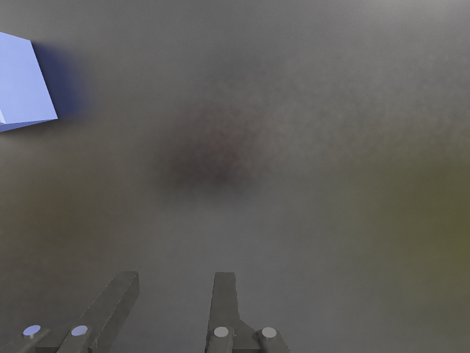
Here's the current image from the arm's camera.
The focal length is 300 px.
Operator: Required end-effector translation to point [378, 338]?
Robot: Right: 5.2in, down: 3.5in and forward: 2.8in
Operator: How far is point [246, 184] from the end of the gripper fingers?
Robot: 3.2in
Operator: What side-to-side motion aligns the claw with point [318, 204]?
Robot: Right: 3.2in
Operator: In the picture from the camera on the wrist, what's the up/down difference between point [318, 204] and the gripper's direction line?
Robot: Up: 0.6in
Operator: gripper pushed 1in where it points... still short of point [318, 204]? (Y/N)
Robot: Y
